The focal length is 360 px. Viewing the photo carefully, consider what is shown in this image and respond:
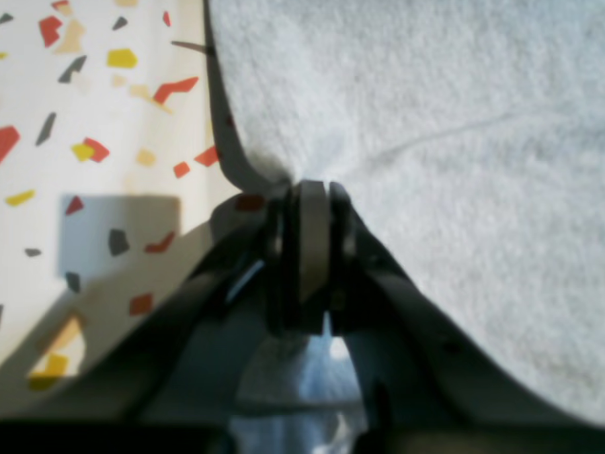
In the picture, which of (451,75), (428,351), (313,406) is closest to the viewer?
(428,351)

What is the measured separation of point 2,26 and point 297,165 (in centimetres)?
14.3

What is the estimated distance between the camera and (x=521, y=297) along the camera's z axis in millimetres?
136

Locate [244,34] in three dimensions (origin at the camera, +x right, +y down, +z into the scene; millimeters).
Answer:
(-23, -78, 148)

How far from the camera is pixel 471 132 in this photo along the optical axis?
15.0 centimetres

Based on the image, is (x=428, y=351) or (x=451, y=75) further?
(x=451, y=75)

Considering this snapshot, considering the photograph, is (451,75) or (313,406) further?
(451,75)

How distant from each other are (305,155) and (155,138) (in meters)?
0.064

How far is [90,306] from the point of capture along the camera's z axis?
4.92 inches

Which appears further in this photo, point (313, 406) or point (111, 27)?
point (111, 27)

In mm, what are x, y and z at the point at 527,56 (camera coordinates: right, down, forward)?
(104, -78, 165)

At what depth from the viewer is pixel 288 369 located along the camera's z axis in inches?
4.54

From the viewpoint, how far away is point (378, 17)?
0.162 m

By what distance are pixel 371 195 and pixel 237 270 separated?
73mm

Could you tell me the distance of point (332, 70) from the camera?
15.5 cm

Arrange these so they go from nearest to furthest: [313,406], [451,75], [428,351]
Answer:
[428,351] → [313,406] → [451,75]

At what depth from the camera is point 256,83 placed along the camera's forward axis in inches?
5.46

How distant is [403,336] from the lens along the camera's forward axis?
67mm

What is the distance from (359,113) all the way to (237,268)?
0.098 metres

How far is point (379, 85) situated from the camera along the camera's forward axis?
0.512 ft

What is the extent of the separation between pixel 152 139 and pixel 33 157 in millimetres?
44

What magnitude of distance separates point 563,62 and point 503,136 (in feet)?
0.186

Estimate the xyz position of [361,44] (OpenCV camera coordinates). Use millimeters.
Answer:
(26, -80, 159)
